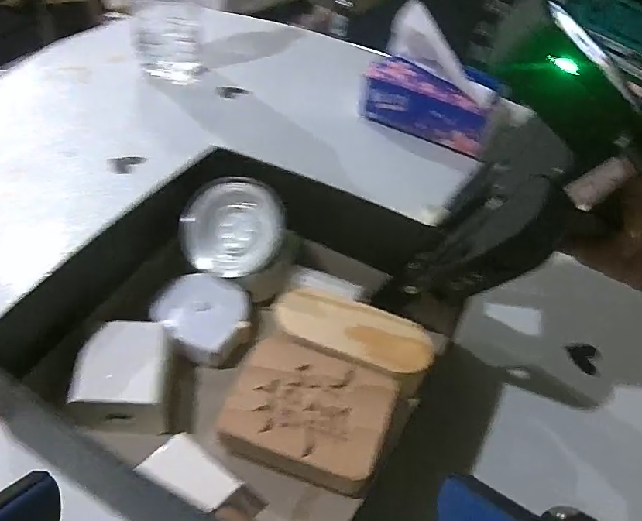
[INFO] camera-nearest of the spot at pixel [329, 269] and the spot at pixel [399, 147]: the spot at pixel [329, 269]
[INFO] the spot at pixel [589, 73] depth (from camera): 20cm
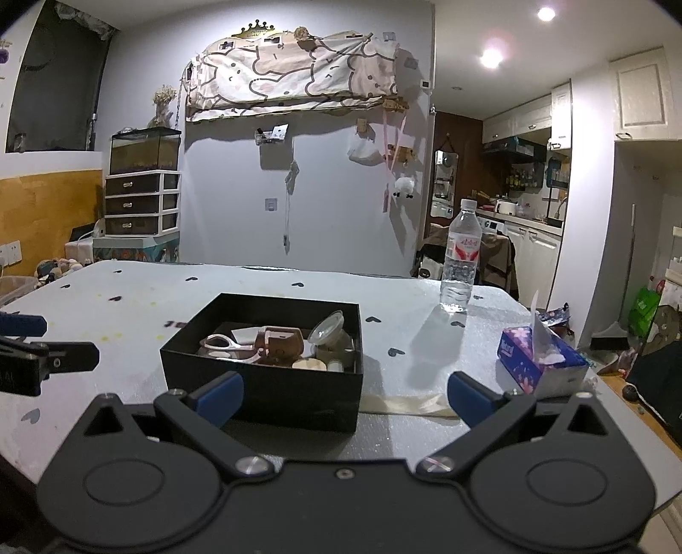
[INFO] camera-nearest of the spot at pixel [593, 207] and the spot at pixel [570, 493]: the spot at pixel [570, 493]
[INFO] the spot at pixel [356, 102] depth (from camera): 118cm
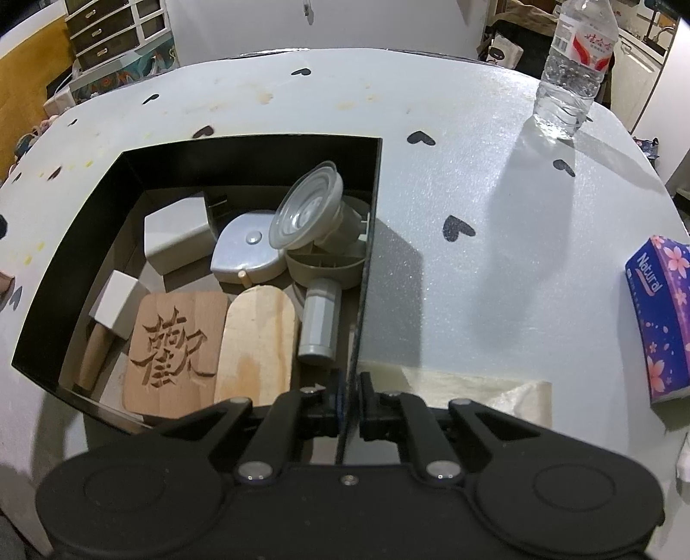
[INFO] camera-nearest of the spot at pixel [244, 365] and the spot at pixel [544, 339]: the spot at pixel [244, 365]
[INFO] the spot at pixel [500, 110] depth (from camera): 32cm
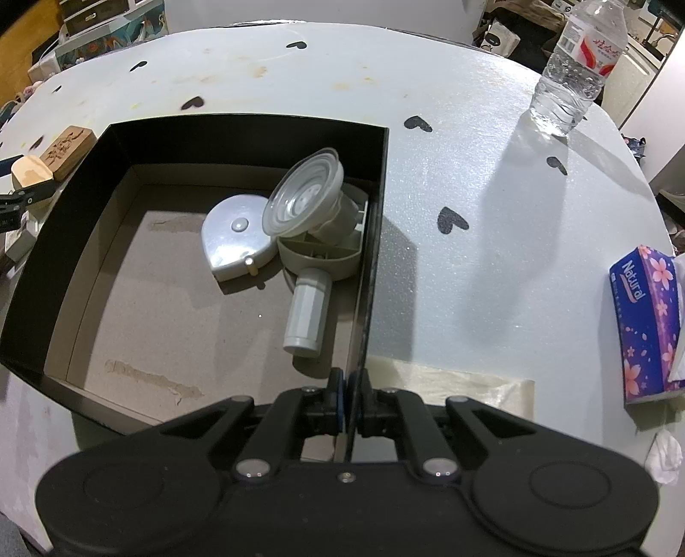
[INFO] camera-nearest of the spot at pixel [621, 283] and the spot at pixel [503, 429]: the spot at pixel [503, 429]
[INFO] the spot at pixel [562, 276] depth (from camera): 22cm
